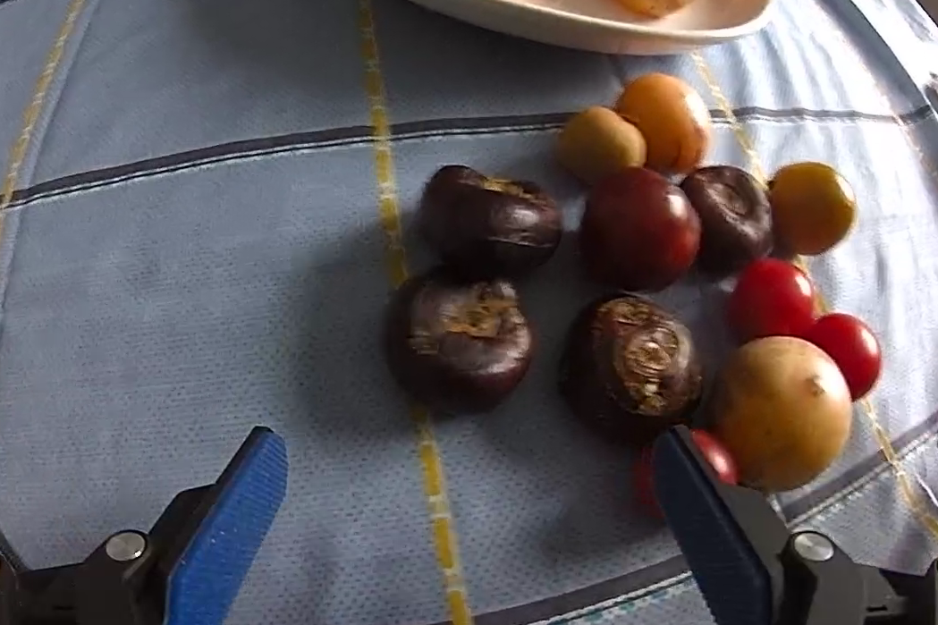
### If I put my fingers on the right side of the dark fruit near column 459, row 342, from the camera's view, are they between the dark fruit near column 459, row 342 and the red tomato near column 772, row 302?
yes

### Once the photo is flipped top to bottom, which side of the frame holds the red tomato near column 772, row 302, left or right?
right

